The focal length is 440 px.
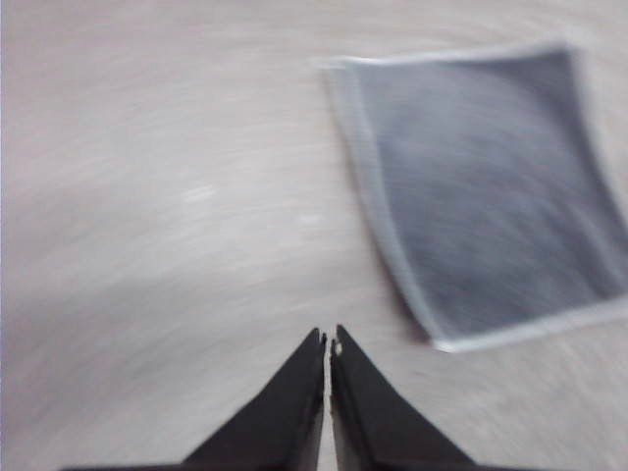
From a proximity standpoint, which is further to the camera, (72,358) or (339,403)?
(72,358)

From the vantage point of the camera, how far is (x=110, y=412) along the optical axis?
23.9cm

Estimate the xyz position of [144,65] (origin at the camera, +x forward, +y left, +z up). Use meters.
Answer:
(0.324, 0.131, 0.123)

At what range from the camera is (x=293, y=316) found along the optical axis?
0.284 metres

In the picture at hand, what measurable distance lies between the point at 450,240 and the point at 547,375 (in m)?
0.114

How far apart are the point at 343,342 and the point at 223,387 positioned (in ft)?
0.544

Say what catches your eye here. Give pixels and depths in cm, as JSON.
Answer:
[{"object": "cloth", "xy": [490, 186], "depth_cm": 36.5}]

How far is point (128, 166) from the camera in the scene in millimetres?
293

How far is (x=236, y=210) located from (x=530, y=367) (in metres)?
0.231

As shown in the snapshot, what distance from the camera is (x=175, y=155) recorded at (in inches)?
11.98

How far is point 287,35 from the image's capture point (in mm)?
369

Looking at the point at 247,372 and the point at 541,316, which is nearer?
the point at 247,372

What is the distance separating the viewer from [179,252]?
11.04 inches

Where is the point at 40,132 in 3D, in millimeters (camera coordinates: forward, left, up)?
(286, 182, 65)

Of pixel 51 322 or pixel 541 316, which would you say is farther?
pixel 541 316

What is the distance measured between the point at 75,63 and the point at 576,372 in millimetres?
415

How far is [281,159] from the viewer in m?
0.325

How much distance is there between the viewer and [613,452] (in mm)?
306
